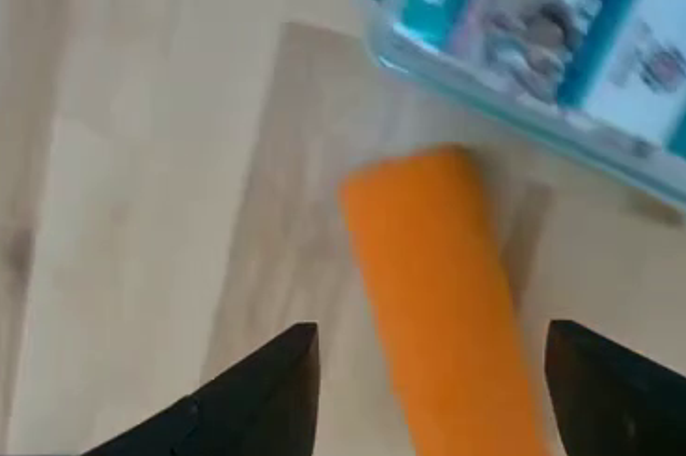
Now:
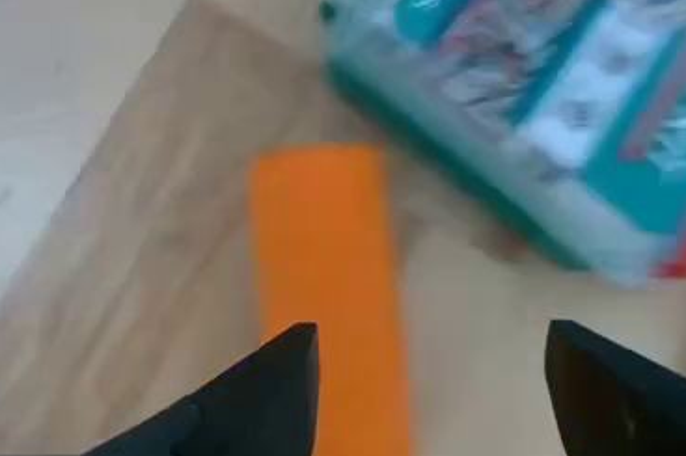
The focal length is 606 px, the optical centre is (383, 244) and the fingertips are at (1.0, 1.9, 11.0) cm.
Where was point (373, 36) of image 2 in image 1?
[400, 42]
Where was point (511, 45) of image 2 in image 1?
[554, 4]
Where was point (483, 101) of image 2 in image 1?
[526, 86]
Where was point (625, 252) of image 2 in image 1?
out of view
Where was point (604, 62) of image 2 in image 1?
out of view
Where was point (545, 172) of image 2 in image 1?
[634, 146]
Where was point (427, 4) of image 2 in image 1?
out of view
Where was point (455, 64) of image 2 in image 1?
[480, 53]
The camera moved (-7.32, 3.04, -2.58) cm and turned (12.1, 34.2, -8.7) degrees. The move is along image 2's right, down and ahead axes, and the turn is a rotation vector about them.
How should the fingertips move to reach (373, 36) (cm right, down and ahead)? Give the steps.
Same point in image 1: (400, 42)
Lens distortion: small
Without the rotation = (400, 42) rotated by (-12.1, -34.2, 8.7) degrees = (33, 134)
Parallax in x = 33 − 373 = -340 px
Pixels from centre = 33 − 383 = -350 px
Depth = (focal length × move right − pixels from centre × move ahead) ÷ parallax = (606 × (-7.32) − (-350) × (-2.58)) ÷ (-340) = (-4435.92 − 903) ÷ (-340) = -5338.92 ÷ (-340) = 15.7 cm
Right of the camera = (x − centre x) × depth ÷ focal length = (373 − 383) × 15.7 ÷ 606 = -0.3 cm
Down from the camera = (y − centre y) × depth ÷ focal length = (36 − 244) × 15.7 ÷ 606 = -5.4 cm
From the fingertips = (right, down, depth) − fingertips = (-0.3, -5.4, 15.7) − (1.0, 1.9, 11.0) = (-1.3, -7.3, 4.7) cm
Would the fingertips close on that exact spot? no
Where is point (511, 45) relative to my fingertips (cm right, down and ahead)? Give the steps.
Same point in image 1: (554, 4)
Lens distortion: small
Without the rotation = (554, 4) rotated by (-12.1, -34.2, 8.7) degrees = (206, 144)
Parallax in x = 206 − 511 = -305 px
Pixels from centre = 206 − 383 = -177 px
Depth = (focal length × move right − pixels from centre × move ahead) ÷ parallax = (606 × (-7.32) − (-177) × (-2.58)) ÷ (-305) = (-4435.92 − 456.66) ÷ (-305) = -4892.58 ÷ (-305) = 16.0 cm
Right of the camera = (x − centre x) × depth ÷ focal length = (511 − 383) × 16.0 ÷ 606 = 3.4 cm
Down from the camera = (y − centre y) × depth ÷ focal length = (45 − 244) × 16.0 ÷ 606 = -5.3 cm
From the fingertips = (right, down, depth) − fingertips = (3.4, -5.3, 16.0) − (1.0, 1.9, 11.0) = (2.4, -7.2, 5.0) cm
Would the fingertips close on that exact spot? no
